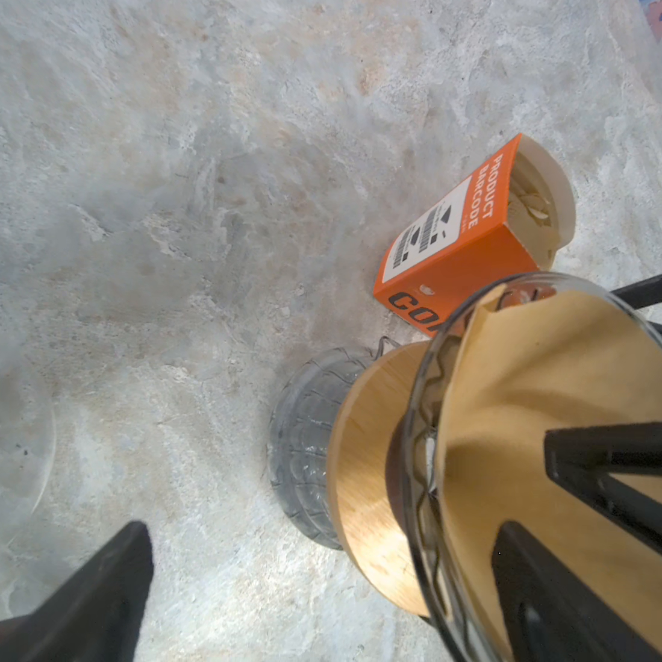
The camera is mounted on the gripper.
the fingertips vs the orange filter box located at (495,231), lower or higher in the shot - lower
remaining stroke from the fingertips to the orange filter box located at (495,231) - 11.9 cm
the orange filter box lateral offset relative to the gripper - right by 7.9 cm
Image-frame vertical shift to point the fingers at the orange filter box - up
